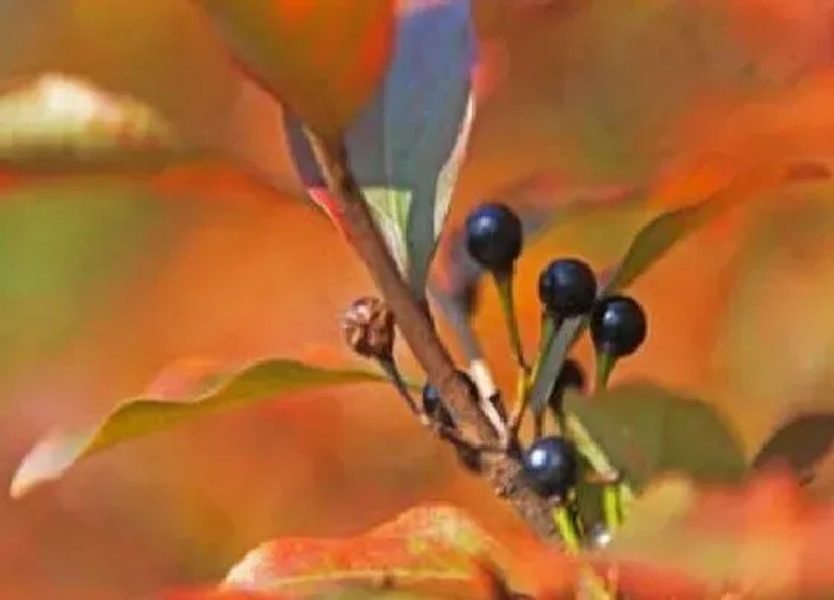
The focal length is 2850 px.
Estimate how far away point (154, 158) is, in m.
0.310
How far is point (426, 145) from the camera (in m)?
0.332
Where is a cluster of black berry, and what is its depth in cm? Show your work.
Pixel: (559, 305)
Opposite edges: (508, 207), (574, 487)
Apparent size = √((574 - 508)² + (487 - 207)²) = 288 px
Actual size ≈ 3.4 cm
Distance from the camera = focal length × actual size / apparent size = 2850 × 3.4 / 288 = 33.6 cm
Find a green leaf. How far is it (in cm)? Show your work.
Pixel: (172, 416)
Opposite edges: (20, 466), (380, 377)
Apparent size = √((380 - 20)² + (466 - 377)²) = 371 px
Actual size ≈ 4.2 cm
Distance from the camera = focal length × actual size / apparent size = 2850 × 4.2 / 371 = 32.3 cm
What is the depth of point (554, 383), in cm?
33.4
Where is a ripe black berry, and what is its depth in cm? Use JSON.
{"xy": [493, 237], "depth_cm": 34.3}
